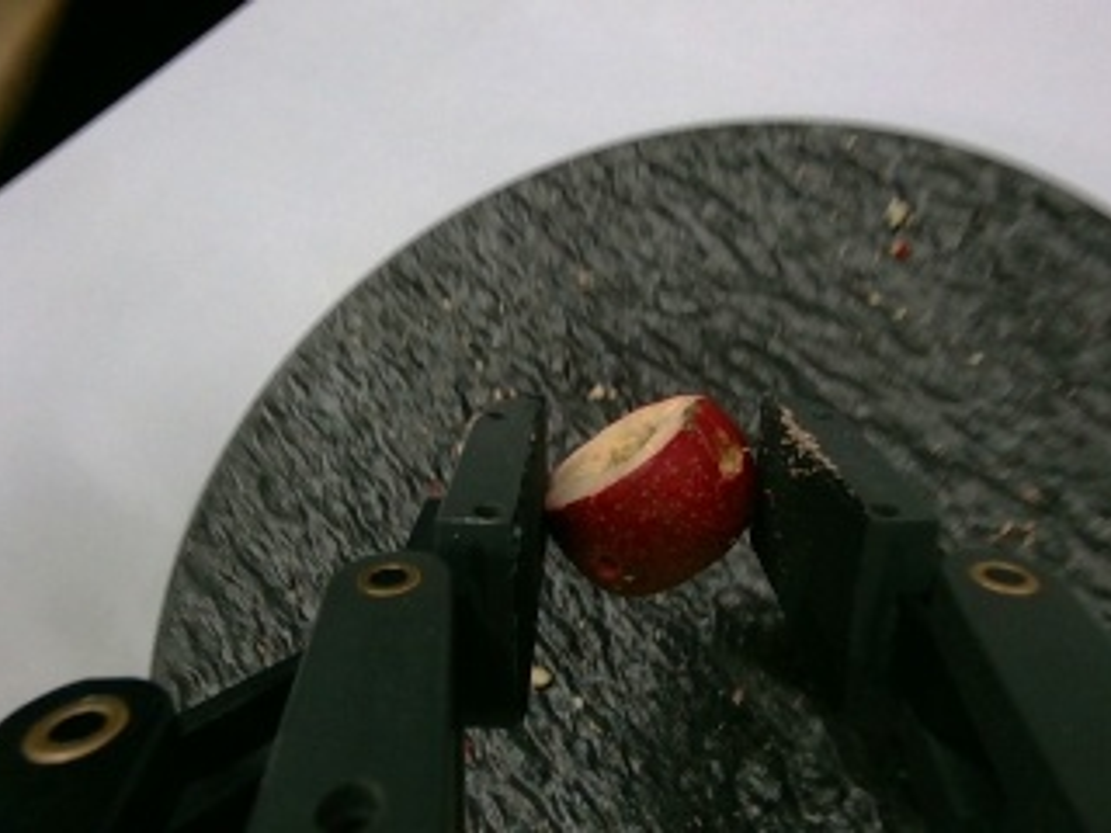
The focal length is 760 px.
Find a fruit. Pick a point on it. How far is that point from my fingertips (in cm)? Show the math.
Where the fingertips would meet: at (661, 474), depth ≈ 11.2 cm
Fruit: at (647, 505), depth ≈ 9.2 cm
Ahead = object depth - fingertip depth = 9.2 - 11.2 = -2.0 cm
Right of the fingertips ≈ -0.3 cm
Down from the fingertips ≈ 0.2 cm
Straight-line distance = √(ahead² + right² + down²) = √((-2.0)² + (-0.3)² + 0.2²) = 2.0 cm
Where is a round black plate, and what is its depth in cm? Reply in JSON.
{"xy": [689, 265], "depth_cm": 18.0}
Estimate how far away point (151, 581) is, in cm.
20.0
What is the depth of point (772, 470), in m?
0.096
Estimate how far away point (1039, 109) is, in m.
0.191
